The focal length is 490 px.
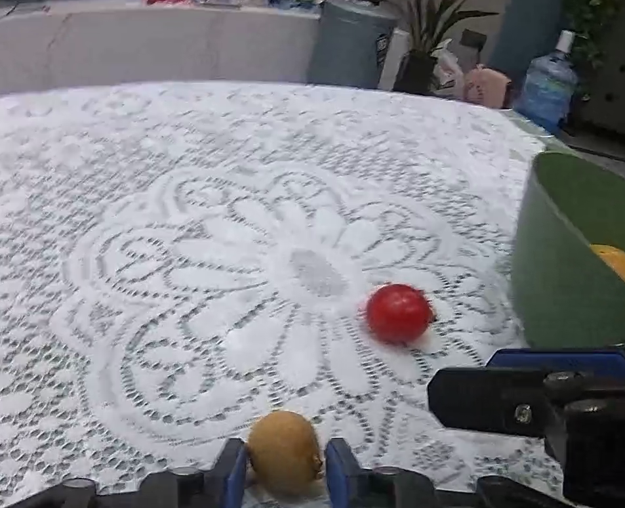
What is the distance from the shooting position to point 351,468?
0.113 meters

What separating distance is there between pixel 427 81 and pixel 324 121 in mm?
1786

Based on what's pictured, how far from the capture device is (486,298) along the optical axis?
275 mm

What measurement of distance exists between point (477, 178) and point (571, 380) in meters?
0.356

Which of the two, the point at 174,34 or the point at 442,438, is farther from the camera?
the point at 174,34

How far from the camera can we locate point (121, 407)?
0.559 ft

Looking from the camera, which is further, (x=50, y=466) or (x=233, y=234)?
(x=233, y=234)

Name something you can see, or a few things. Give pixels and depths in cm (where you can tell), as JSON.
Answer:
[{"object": "white lace tablecloth", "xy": [25, 289]}, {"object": "small round brown fruit", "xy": [284, 453], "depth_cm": 14.1}]

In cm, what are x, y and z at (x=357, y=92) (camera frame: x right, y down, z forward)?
(5.3, -19.3, 55.8)

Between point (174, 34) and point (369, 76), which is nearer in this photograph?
point (174, 34)

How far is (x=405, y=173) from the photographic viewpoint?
1.296ft

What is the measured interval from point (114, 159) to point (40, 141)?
0.071 m

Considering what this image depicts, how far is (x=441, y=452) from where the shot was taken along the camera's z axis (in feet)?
0.607

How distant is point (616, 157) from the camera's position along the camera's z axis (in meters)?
2.582

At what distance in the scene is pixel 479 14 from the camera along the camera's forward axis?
1.781m

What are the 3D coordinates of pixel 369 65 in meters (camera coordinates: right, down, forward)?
(0.196, -0.651, 1.588)

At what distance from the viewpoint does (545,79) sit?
221.1 cm

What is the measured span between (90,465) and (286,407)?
0.264ft
